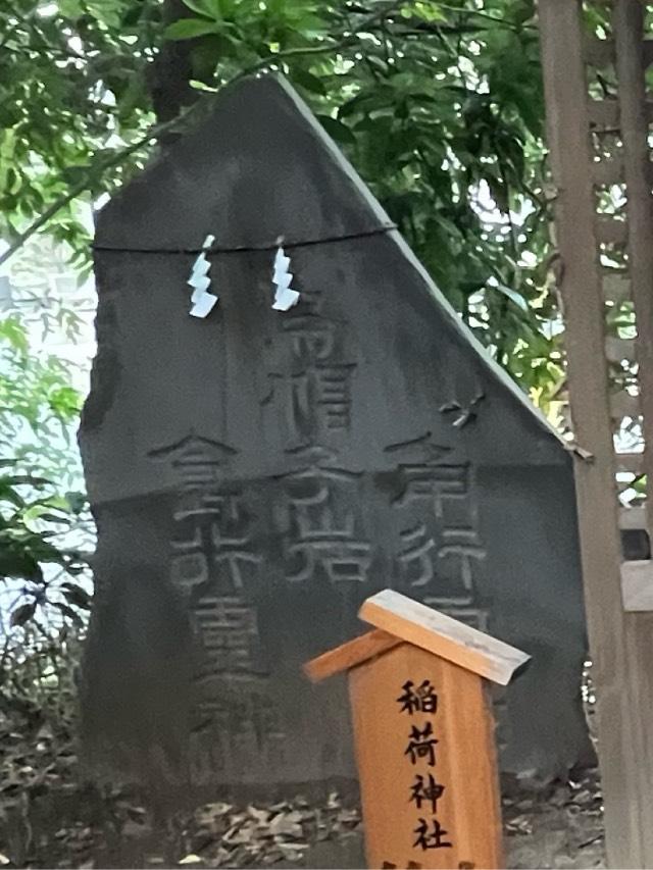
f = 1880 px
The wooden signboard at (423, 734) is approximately 0.23m in width.
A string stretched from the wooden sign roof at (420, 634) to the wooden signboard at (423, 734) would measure 0.18m.
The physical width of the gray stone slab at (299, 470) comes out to 0.93m.
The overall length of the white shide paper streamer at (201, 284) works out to 0.16m.
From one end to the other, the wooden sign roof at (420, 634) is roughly 0.36m.
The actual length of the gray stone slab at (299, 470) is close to 1.43m.
